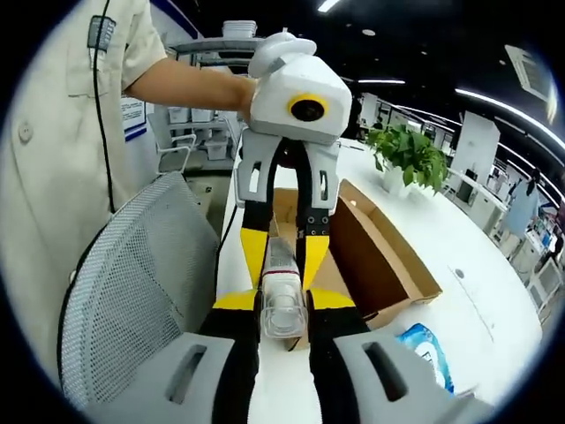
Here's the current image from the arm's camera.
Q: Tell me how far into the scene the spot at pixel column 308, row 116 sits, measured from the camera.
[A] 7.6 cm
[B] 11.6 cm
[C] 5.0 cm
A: [B]
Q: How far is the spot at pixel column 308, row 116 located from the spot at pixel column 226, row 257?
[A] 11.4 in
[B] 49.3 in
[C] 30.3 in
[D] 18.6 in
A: [A]
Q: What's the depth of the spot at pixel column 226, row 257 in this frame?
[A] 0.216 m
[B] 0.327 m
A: [B]
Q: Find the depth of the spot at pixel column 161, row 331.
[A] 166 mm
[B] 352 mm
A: [A]
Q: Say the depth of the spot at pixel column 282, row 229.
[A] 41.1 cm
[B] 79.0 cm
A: [A]
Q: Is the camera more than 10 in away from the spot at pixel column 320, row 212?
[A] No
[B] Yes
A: [A]
